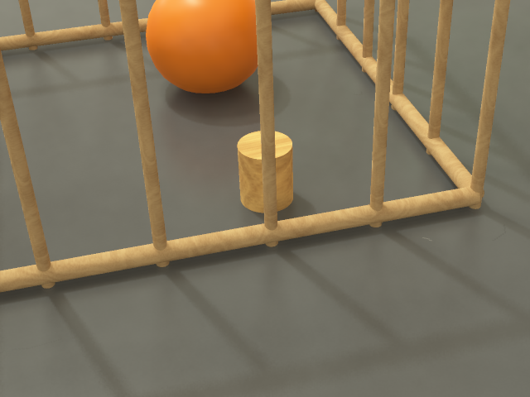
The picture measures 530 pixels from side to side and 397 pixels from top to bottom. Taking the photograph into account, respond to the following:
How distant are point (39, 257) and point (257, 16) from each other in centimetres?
13.9

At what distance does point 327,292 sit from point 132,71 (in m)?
0.125

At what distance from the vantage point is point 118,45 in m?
0.574

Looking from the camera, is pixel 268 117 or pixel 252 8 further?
pixel 252 8

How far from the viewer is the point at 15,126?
322 millimetres

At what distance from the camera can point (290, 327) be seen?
0.343 m

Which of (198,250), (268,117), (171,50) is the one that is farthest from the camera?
(171,50)

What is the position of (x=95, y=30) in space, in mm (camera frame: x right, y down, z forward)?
(-116, -116, 574)

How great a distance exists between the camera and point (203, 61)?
0.473m

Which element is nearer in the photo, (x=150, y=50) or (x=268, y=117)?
(x=268, y=117)

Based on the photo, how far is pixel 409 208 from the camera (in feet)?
1.292

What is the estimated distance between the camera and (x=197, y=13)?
46.7 centimetres

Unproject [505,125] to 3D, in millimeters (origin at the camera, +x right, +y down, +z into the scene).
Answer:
(135, -41, 469)

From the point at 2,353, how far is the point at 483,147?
229 mm

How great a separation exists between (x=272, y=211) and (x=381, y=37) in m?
0.091

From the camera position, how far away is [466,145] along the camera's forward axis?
45.4cm

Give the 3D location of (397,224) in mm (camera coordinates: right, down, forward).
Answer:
(63, 12, 398)

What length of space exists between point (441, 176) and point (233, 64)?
0.136m

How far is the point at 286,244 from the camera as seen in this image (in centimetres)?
38.8

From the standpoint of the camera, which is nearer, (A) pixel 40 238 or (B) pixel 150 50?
(A) pixel 40 238

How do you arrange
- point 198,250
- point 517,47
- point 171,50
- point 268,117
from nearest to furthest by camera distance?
point 268,117
point 198,250
point 171,50
point 517,47

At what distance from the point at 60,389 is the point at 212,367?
2.30 inches

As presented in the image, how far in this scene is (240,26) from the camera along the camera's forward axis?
473 millimetres
